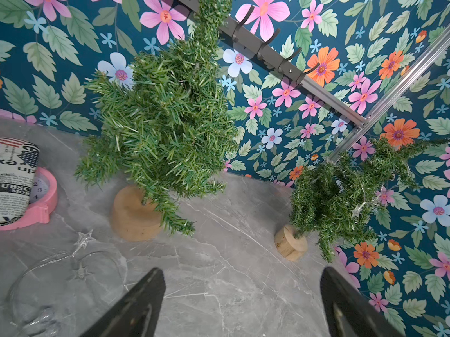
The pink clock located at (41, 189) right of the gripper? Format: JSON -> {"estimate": false}
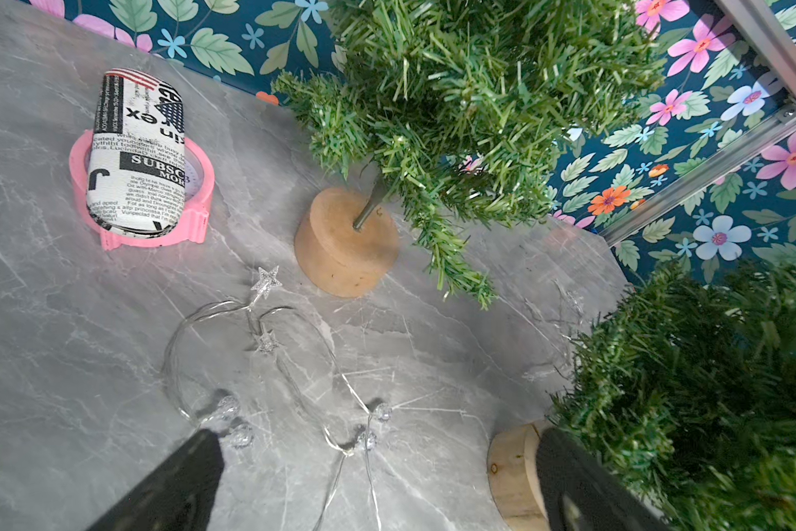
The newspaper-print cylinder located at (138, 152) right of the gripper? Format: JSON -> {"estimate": false}
